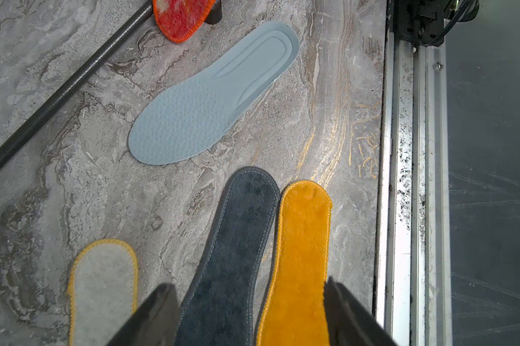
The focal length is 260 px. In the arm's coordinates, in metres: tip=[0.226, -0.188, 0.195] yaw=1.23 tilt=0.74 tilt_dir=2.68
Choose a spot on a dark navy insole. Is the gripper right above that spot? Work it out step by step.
Dark navy insole: pixel (228, 273)
Spot straight below the gripper: (234, 252)
Error right in the picture ≈ -0.006 m
Error up in the picture ≈ -0.019 m
Picture right, in the arm's axes = (cos(yaw), sin(yaw)) = (cos(1.23), sin(1.23)) = (0.334, 0.942)
Picture up, in the arm's axes = (-sin(yaw), cos(yaw)) = (-0.942, 0.334)
Move = error right × picture right + error up × picture up = -0.006 × (0.334, 0.942) + (-0.019) × (-0.942, 0.334) = (0.016, -0.012) m
Goal = tip + move = (0.226, -0.188) + (0.016, -0.012) = (0.242, -0.200) m
Length of the move = √(0.016² + (-0.012)²) = 0.02000 m
Lined up (within 0.02 m)? 0.02000 ≥ 0.02, so no
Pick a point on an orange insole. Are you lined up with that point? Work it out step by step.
Orange insole: pixel (297, 273)
Spot straight below the gripper: (234, 252)
Error right in the picture ≈ 0.067 m
Error up in the picture ≈ -0.021 m
Picture right, in the arm's axes = (cos(yaw), sin(yaw)) = (cos(1.23), sin(1.23)) = (0.334, 0.942)
Picture up, in the arm's axes = (-sin(yaw), cos(yaw)) = (-0.942, 0.334)
Move = error right × picture right + error up × picture up = 0.067 × (0.334, 0.942) + (-0.021) × (-0.942, 0.334) = (0.042, 0.056) m
Goal = tip + move = (0.226, -0.188) + (0.042, 0.056) = (0.268, -0.132) m
Length of the move = √(0.042² + 0.056²) = 0.070 m
Lined up (within 0.02 m)? 0.070 ≥ 0.02, so no
